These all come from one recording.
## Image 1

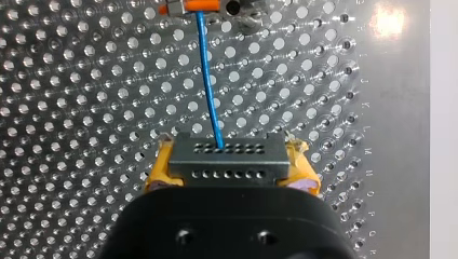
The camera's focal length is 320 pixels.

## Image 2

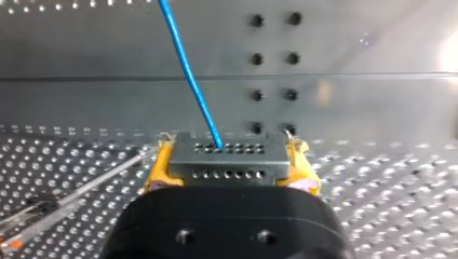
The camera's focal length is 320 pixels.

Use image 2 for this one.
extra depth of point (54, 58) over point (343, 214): 45 mm
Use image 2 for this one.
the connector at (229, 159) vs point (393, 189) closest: The connector at (229, 159)
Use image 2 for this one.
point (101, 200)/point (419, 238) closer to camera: Point (419, 238)
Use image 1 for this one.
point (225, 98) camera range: 276 mm
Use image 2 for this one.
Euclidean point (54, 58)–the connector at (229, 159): 298 mm
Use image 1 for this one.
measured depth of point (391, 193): 282 mm
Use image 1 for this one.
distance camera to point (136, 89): 283 mm
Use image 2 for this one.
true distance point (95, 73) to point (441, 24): 307 mm
